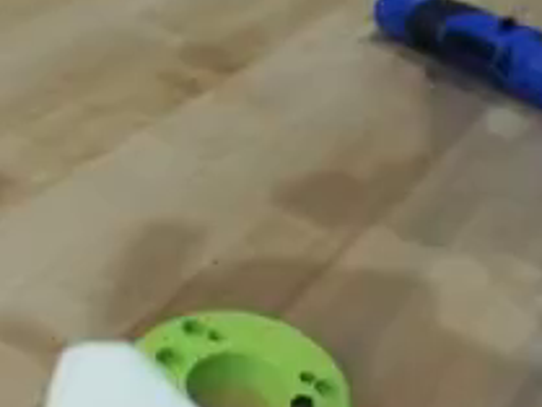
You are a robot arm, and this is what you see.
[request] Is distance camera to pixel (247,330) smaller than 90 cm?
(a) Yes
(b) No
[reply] a
